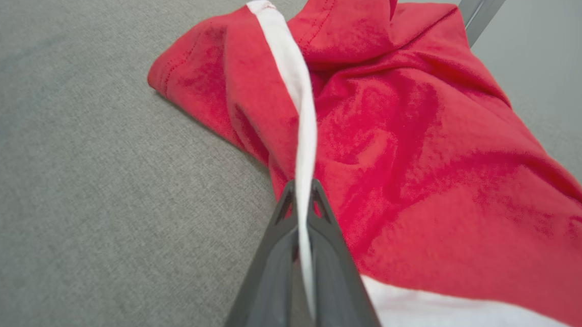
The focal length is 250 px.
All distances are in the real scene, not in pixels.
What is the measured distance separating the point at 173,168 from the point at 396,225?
12.4cm

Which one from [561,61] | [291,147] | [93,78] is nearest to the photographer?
[291,147]

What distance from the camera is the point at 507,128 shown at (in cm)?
12.8

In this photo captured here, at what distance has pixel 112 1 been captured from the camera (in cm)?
23.6

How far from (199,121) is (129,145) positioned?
0.142 feet

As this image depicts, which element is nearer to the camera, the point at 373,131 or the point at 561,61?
the point at 373,131

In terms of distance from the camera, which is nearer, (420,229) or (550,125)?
(420,229)

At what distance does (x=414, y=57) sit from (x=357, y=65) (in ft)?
0.116

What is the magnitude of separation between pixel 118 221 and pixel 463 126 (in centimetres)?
18.4

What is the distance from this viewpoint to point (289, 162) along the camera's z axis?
0.107 meters

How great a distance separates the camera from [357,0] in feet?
0.502

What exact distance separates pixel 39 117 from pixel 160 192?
106mm

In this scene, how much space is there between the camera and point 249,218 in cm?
13.2

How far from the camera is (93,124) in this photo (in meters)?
0.157

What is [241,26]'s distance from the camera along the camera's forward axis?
0.134 meters

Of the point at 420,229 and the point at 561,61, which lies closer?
the point at 420,229

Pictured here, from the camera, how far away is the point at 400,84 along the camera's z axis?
0.150 meters

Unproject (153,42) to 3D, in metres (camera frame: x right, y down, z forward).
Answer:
(-0.113, -0.100, 0.205)

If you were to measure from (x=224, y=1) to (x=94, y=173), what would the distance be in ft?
0.715

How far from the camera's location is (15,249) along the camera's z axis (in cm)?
11.8

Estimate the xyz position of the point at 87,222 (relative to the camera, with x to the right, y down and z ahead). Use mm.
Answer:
(-104, 30, 126)

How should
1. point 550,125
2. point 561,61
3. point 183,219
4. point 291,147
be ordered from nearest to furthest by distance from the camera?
point 291,147
point 183,219
point 550,125
point 561,61

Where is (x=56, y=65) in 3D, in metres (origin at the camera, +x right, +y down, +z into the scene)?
(-0.176, -0.074, 0.183)
